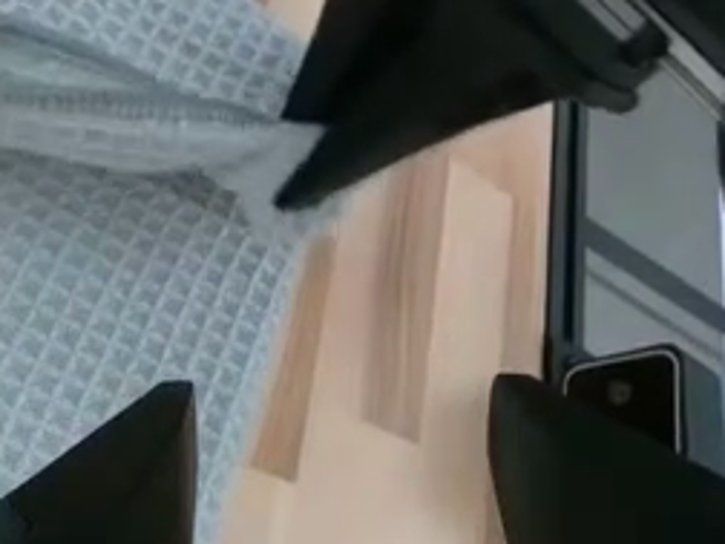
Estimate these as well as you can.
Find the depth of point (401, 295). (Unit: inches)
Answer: 12 inches, roughly.
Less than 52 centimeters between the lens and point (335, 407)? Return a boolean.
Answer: true
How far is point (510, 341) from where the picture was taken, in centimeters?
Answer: 34 centimeters from the camera.
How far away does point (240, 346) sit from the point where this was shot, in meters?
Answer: 0.26 meters from the camera.
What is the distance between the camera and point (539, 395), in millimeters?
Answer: I'd say 102 millimeters.
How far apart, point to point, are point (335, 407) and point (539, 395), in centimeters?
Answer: Looks like 18 centimeters.
